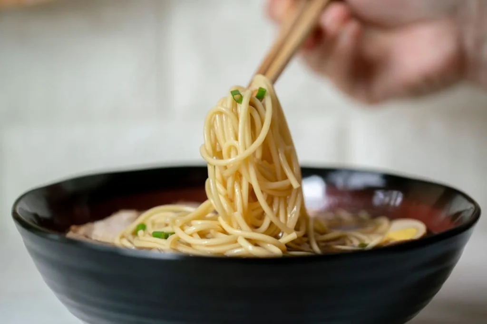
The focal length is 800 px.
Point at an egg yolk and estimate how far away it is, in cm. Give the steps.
Position in the image: (402, 234)
Edge pixels: (385, 237), (417, 231)
Size in the image = √((417 - 385)² + (237 - 231)²) = 33 px
Actual size ≈ 1.7 cm
Distance = focal length × actual size / size in the image = 800 × 1.7 / 33 = 41.2 cm
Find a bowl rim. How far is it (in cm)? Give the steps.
Position in the image: (223, 259)
Edge pixels: (18, 225), (479, 218)
Size in the image = √((479 - 18)² + (225 - 218)²) = 461 px
Actual size ≈ 18.1 cm
Distance = focal length × actual size / size in the image = 800 × 18.1 / 461 = 31.4 cm
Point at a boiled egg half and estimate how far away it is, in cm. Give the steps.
Position in the image: (405, 229)
Edge pixels: (385, 234), (425, 226)
Size in the image = √((425 - 385)² + (234 - 226)²) = 41 px
Actual size ≈ 2.2 cm
Distance = focal length × actual size / size in the image = 800 × 2.2 / 41 = 42.9 cm
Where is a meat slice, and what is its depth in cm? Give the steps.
Position in the image: (104, 226)
Edge pixels: (66, 236), (139, 214)
Size in the image = √((139 - 66)² + (236 - 214)²) = 76 px
Actual size ≈ 4.2 cm
Distance = focal length × actual size / size in the image = 800 × 4.2 / 76 = 44.2 cm
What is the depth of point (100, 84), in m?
0.615
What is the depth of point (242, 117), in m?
0.390
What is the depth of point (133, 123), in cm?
62.0
